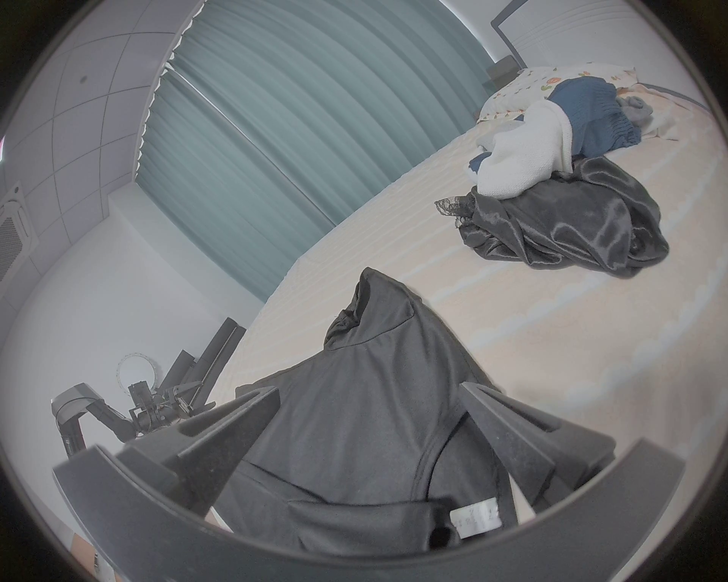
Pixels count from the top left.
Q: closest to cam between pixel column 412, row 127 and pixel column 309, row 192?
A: Pixel column 412, row 127 is closer.
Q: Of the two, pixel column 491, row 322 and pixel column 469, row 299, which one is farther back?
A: Pixel column 469, row 299.
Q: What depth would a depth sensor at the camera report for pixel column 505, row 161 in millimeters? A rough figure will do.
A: Looks like 178 mm.
